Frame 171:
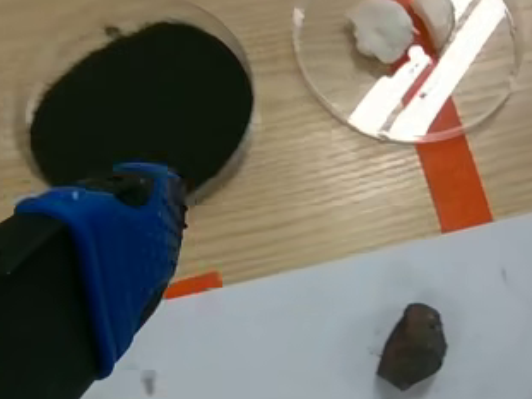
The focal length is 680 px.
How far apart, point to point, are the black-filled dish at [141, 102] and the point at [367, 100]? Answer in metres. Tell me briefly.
approx 0.081 m
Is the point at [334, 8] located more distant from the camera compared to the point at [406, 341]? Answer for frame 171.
yes
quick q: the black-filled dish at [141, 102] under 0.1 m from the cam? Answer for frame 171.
no
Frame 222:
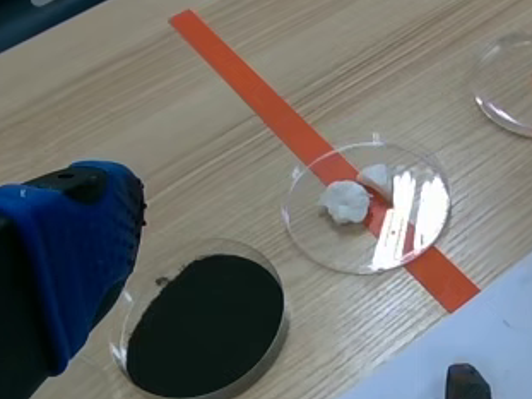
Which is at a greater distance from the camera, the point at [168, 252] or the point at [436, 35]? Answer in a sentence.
The point at [436, 35] is deeper.
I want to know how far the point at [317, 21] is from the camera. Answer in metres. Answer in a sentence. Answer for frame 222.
That's 0.450 m.
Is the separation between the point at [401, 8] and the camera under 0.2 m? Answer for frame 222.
no
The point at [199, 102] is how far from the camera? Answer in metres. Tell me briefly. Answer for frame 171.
0.245 m from the camera.
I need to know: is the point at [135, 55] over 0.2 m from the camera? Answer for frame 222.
yes
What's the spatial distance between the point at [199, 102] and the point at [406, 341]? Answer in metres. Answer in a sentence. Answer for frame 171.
My estimate is 0.111 m.
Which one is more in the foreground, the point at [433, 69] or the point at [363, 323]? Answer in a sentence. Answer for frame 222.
That's the point at [363, 323].
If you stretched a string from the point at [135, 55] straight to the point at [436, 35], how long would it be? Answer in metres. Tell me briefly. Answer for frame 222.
Somewhere around 0.202 m.
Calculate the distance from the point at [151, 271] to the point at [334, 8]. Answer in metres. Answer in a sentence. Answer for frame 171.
My estimate is 0.173 m.
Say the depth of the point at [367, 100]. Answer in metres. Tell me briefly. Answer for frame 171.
Close to 0.244 m.
